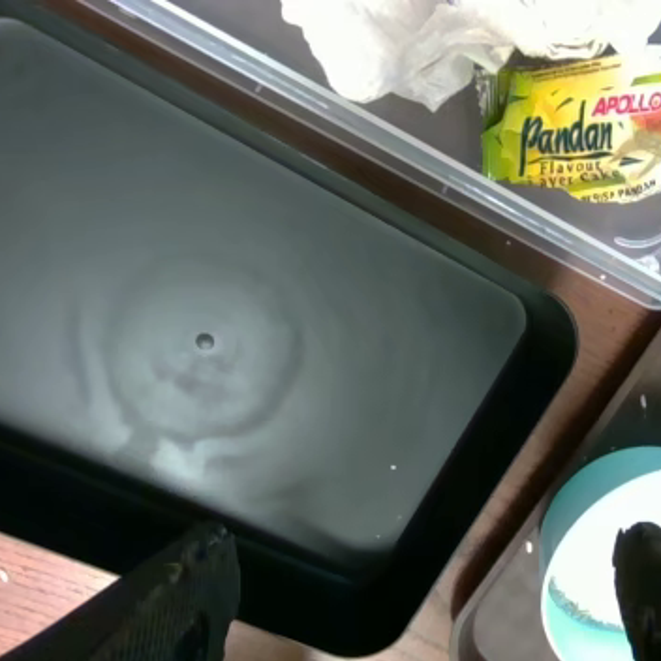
<question>from the fingertips, is the black tray at (196,338) under 0.48 metres away</question>
<answer>yes</answer>
<question>Determine the lateral and vertical displacement of the end effector required to align it with the yellow-green wrapper at (645,121) in the gripper's frame. Answer in m.</question>
<answer>0.092 metres to the right and 0.043 metres up</answer>
<question>Along the gripper's forward direction, how far do the fingertips have left to the yellow-green wrapper at (645,121), in m?</question>
<answer>roughly 0.193 metres</answer>
